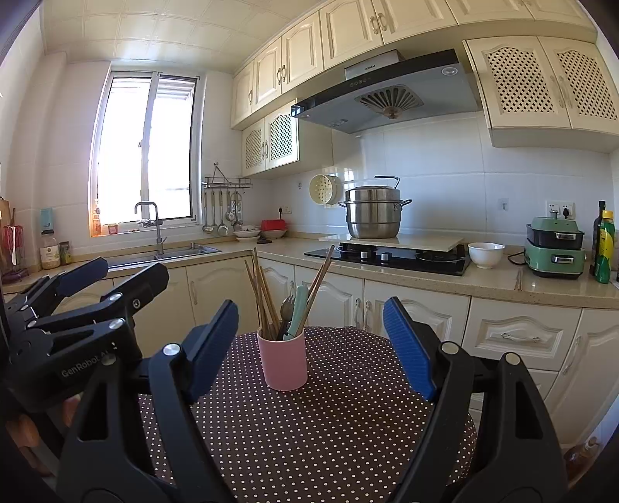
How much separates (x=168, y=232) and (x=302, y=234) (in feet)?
3.53

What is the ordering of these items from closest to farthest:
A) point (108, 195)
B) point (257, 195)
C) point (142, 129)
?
point (108, 195), point (142, 129), point (257, 195)

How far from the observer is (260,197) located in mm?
2099

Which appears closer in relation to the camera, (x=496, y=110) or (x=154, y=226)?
(x=496, y=110)

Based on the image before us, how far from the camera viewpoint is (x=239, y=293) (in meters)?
1.39

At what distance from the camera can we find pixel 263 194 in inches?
83.05

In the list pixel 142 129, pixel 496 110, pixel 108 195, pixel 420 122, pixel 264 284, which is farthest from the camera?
pixel 142 129

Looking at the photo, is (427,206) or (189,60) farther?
(189,60)

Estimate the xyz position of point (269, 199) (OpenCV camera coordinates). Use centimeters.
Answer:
(-38.2, -36.5, 215.7)

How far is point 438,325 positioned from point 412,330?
2.388ft

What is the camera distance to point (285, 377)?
35.4 cm

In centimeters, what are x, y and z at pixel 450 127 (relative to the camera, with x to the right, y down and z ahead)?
(73.6, -58.8, 101.1)

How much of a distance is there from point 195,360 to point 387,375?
41.6cm

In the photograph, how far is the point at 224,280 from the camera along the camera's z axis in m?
1.32

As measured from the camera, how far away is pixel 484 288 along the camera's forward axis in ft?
1.78

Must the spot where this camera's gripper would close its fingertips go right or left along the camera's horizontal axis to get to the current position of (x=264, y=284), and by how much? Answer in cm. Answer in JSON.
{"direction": "left", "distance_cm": 9.0}

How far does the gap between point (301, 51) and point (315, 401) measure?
5.349ft

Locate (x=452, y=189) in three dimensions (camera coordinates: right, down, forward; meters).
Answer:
(0.733, -0.258, 1.064)

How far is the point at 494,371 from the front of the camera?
6.0cm

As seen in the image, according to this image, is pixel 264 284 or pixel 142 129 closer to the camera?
pixel 264 284

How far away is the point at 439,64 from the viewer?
1.893ft

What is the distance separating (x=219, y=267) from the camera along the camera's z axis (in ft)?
4.27

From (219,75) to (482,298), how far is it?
242.0 cm

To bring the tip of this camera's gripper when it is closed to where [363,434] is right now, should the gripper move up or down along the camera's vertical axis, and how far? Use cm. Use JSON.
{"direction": "down", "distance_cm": 23.9}

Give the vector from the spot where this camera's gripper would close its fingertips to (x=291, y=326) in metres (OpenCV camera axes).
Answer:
(-0.034, 0.114, 0.259)

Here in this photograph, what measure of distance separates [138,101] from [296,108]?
4.661 ft

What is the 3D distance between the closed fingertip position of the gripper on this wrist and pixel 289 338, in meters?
0.29
